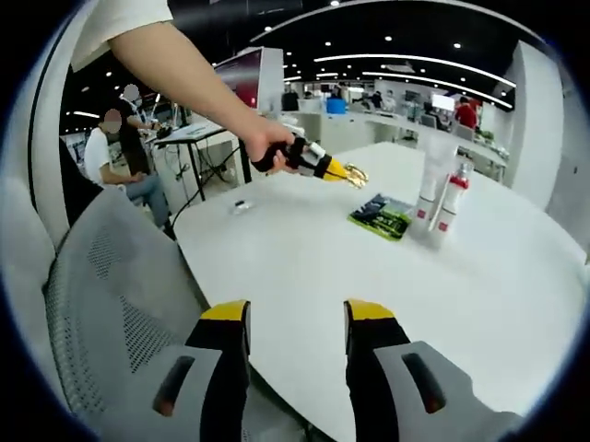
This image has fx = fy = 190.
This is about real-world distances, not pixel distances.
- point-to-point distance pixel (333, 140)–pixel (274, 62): 2746 mm.
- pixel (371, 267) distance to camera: 271 mm.
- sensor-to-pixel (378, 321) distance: 79 mm.
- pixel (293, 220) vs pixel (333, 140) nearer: Pixel (293, 220).
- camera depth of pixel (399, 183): 517 mm.
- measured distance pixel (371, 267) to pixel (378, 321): 206 mm.
